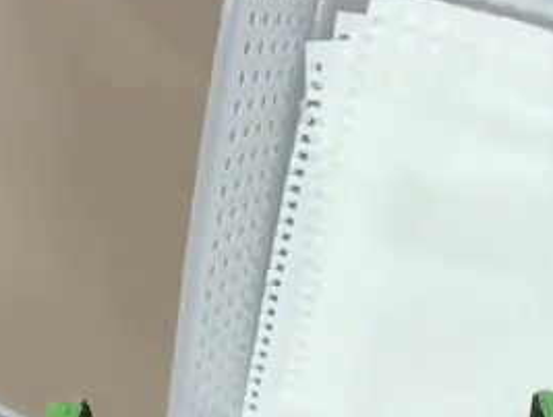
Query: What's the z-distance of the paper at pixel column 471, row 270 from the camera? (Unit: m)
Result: 0.341
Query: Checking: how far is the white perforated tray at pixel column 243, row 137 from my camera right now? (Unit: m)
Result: 0.314
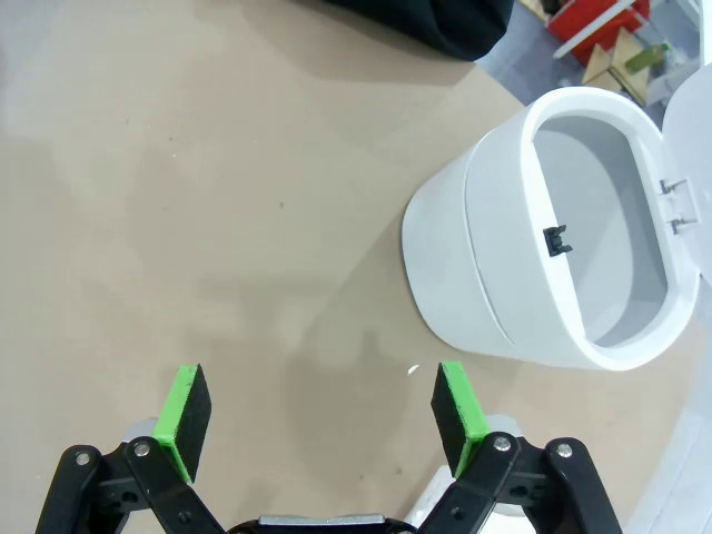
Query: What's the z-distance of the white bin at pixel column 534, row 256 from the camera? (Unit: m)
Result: 0.146
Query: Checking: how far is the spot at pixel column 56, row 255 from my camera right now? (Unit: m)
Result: 0.210
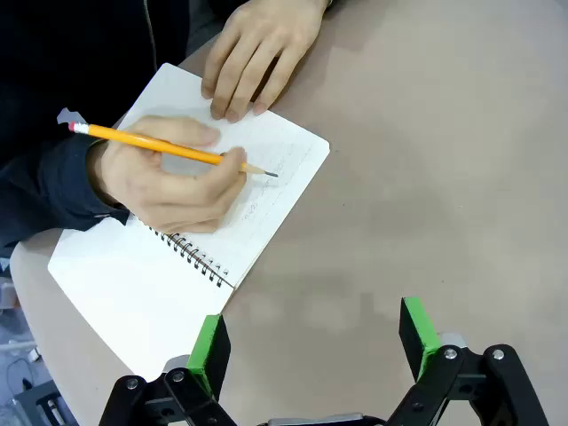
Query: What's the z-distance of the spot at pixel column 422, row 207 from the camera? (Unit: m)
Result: 0.234
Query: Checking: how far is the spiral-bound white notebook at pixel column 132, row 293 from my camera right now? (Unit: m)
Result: 0.276
